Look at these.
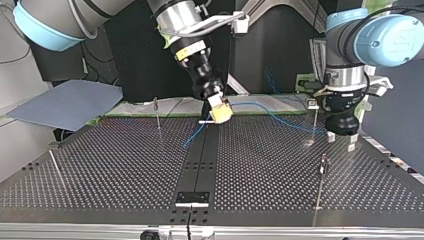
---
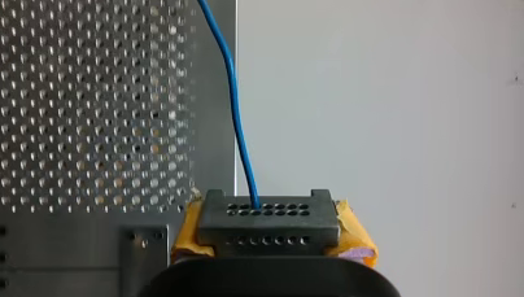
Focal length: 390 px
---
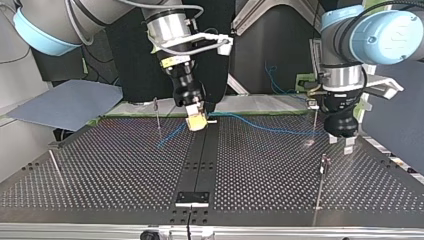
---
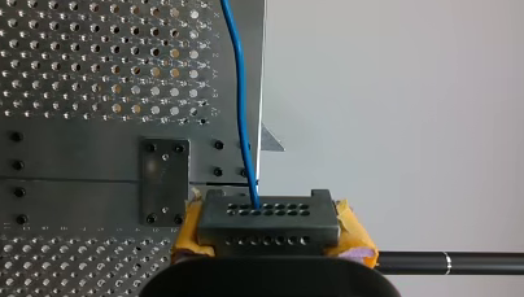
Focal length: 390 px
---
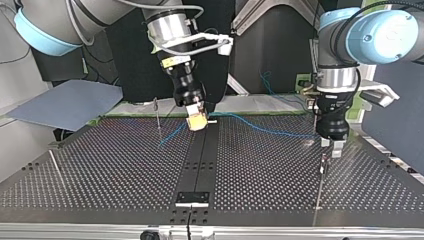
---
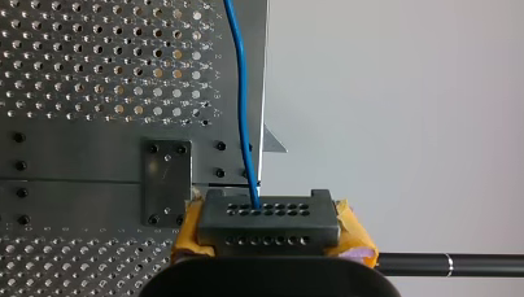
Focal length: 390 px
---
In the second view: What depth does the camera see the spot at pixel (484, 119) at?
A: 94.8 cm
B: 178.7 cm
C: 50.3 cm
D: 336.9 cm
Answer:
C
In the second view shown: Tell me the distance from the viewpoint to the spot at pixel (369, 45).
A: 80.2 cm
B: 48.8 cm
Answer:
B
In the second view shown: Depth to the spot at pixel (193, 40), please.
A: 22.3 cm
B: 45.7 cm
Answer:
B
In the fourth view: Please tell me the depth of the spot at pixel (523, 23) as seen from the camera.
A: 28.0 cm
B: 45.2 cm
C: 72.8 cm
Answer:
B
